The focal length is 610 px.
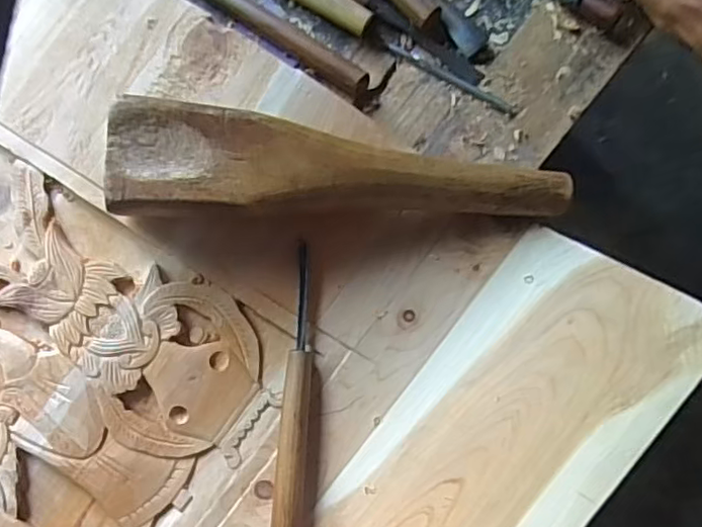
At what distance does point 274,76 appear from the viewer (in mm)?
403

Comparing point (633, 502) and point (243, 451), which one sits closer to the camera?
point (243, 451)

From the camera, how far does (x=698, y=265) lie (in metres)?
0.894

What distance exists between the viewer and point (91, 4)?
40.3 centimetres

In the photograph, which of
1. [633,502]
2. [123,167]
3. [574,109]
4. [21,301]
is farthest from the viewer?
[633,502]

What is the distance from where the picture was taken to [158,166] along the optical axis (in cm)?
34.7

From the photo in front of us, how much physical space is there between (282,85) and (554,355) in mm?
237

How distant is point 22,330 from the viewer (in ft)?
1.237

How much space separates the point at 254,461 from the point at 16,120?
0.890 feet

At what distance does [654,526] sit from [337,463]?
0.684 m

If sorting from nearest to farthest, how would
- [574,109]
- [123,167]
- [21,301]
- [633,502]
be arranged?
[123,167]
[21,301]
[574,109]
[633,502]

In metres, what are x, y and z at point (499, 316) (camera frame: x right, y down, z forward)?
(0.092, 0.034, 0.399)

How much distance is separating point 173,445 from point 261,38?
30.2 cm

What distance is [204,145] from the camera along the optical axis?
0.351m

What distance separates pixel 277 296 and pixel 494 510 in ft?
0.611

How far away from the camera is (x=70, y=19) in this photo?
40.1 centimetres

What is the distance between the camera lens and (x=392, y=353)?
1.315 ft

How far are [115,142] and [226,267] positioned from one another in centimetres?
10.1

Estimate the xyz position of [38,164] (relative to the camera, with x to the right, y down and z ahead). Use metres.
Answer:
(-0.202, -0.064, 0.386)

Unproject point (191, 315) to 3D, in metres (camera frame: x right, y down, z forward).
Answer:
(-0.104, 0.034, 0.391)

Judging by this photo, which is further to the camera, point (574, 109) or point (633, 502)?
point (633, 502)

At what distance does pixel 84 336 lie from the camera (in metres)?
0.375

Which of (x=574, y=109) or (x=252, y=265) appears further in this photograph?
(x=574, y=109)
